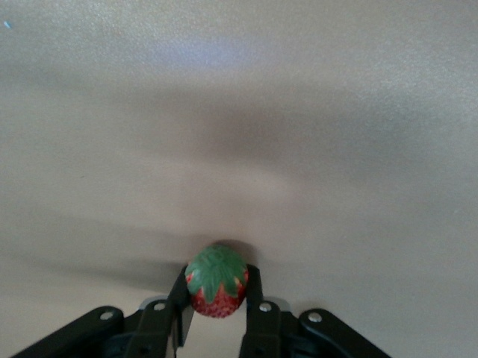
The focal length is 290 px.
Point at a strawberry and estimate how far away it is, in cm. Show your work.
Position in the image: (216, 274)
Endpoints: (210, 246), (225, 316)
Size in pixels = sqrt((225 - 210)**2 + (316 - 246)**2) = 72 px
Actual size ~ 3.3 cm
Distance from the camera = focal length * actual size / size in pixels = 290 * 3.3 / 72 = 13.3 cm
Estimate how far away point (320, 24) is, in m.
0.117
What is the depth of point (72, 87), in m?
0.123
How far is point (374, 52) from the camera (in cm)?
12.1
